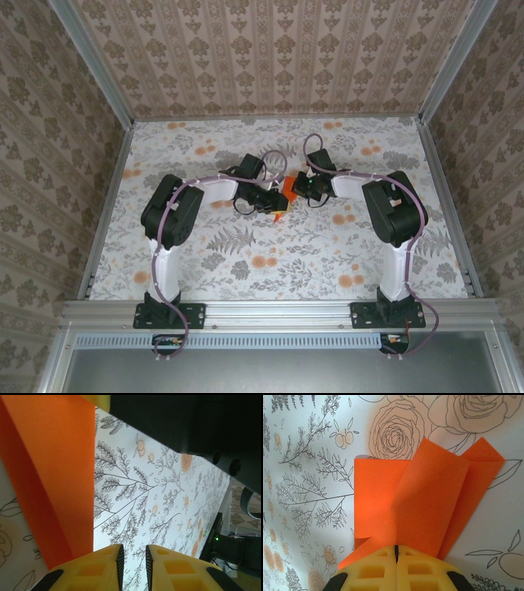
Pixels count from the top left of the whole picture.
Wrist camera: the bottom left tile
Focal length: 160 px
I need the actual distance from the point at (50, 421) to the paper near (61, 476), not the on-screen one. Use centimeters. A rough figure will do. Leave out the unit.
3
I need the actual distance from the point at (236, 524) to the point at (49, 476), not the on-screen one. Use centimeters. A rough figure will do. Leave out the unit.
84
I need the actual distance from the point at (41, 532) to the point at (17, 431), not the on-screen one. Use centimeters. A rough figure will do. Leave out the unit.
5
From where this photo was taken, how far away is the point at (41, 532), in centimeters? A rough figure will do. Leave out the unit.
8
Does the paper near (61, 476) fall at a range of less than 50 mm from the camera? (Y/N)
N.
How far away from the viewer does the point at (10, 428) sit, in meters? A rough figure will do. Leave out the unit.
0.06
